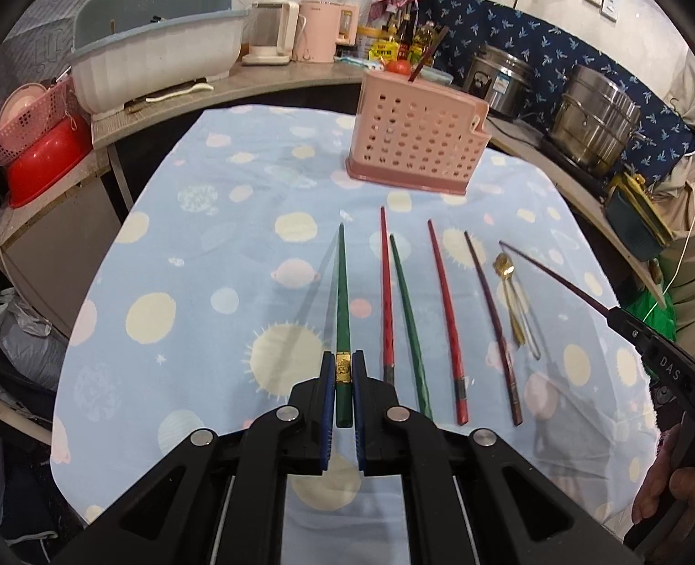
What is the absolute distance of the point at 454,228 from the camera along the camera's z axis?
337 millimetres

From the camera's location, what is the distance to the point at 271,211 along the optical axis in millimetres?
300

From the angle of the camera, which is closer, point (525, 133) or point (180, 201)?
point (180, 201)

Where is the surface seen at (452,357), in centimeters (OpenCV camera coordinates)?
(9.2, 6.5, 22.8)

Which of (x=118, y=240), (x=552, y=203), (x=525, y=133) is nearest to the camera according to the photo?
(x=118, y=240)

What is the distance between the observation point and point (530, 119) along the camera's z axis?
3.002 feet

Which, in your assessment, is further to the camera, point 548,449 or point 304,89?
point 304,89

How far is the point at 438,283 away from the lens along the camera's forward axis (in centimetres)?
27.7

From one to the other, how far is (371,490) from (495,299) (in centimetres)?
22.8

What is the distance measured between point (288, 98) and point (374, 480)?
69.0 cm

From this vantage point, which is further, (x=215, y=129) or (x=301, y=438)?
(x=215, y=129)

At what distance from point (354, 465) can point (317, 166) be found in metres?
0.352

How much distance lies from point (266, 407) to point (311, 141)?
0.381 metres

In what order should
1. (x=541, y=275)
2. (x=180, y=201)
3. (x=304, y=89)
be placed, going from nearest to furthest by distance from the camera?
(x=180, y=201) < (x=541, y=275) < (x=304, y=89)

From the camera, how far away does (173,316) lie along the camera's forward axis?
0.679 ft

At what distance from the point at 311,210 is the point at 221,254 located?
0.374ft

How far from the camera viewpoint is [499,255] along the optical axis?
12.35 inches

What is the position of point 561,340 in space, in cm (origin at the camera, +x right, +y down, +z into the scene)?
(25.2, 6.7, 25.4)

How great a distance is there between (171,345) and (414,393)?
20.0 centimetres

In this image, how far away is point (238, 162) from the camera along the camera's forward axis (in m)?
0.344

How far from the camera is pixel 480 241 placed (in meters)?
0.333

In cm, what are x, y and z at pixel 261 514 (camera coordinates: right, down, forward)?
(-1.6, 4.3, 3.7)

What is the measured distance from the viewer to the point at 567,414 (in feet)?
0.650
